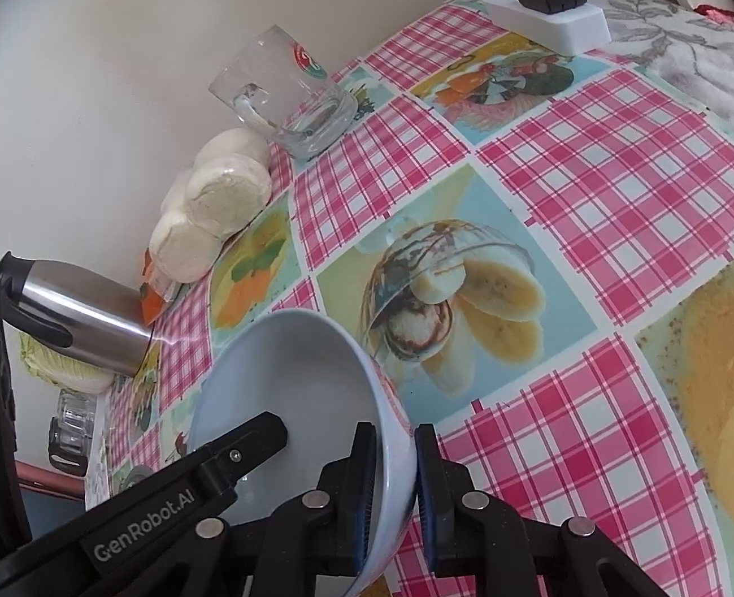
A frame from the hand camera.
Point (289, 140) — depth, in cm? Around 27.2 centimeters.
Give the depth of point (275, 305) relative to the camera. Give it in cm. Close to 23.4 centimeters.
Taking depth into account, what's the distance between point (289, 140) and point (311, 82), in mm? It comes to 55 millimeters.
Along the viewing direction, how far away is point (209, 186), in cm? About 26.9 centimeters from the camera.
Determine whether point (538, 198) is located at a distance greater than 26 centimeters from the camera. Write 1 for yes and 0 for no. 0
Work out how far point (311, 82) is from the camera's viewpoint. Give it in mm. 247 millimeters from the camera.
